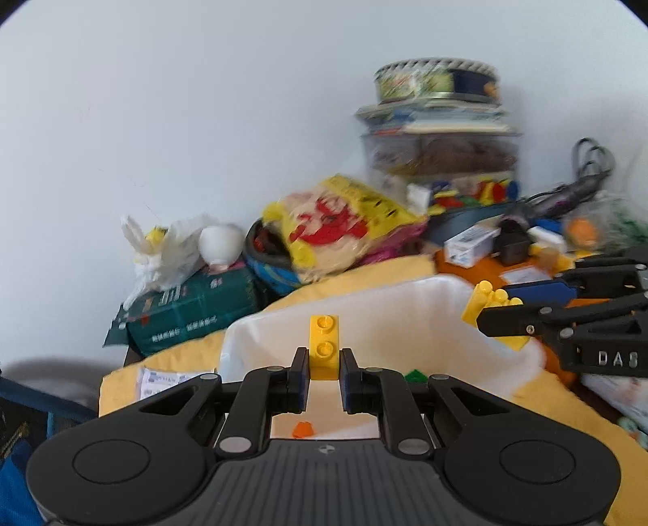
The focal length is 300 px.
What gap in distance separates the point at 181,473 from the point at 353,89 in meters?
0.767

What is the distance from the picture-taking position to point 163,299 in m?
0.515

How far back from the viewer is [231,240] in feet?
1.860

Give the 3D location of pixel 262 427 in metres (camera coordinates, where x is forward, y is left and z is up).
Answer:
(0.066, 0.015, -0.033)

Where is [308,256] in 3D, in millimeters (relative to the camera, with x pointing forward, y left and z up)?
(485, 24, 51)

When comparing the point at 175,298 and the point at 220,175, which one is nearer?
the point at 175,298

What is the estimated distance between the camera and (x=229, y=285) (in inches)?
20.51

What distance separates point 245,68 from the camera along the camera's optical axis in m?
0.507

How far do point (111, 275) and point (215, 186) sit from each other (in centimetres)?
32.6

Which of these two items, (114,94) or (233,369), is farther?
(114,94)

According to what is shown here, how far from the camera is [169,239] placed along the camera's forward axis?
0.497 metres

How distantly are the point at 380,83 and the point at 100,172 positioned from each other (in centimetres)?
60.8

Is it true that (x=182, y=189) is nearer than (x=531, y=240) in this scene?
No

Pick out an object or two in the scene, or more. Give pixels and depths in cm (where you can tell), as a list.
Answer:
- yellow bag [344, 227]: 49.0 cm
- small yellow brick [323, 344]: 13.3 cm
- dark green box [195, 312]: 50.4 cm
- rumpled yellow cloth [555, 409]: 26.6 cm
- white plastic bin [523, 366]: 20.1 cm
- larger yellow brick [488, 302]

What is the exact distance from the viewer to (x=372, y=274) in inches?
19.16

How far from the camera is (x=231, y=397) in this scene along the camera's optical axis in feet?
0.287

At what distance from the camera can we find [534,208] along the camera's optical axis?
18.29 inches

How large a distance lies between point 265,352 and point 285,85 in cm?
56.7
